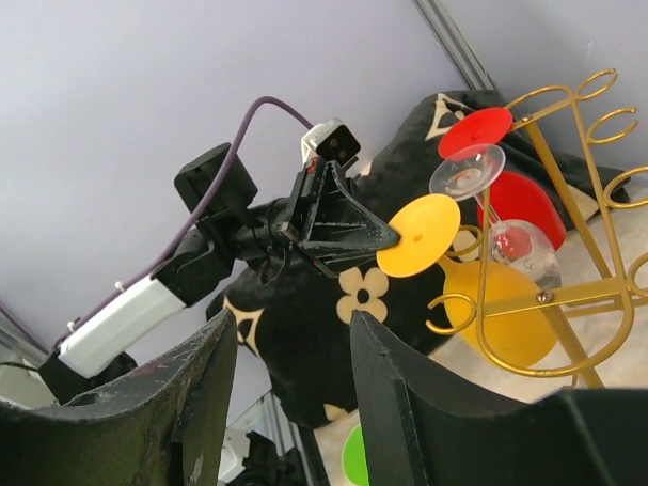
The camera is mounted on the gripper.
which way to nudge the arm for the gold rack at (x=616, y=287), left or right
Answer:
Right.
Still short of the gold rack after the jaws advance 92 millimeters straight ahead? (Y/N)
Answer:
N.
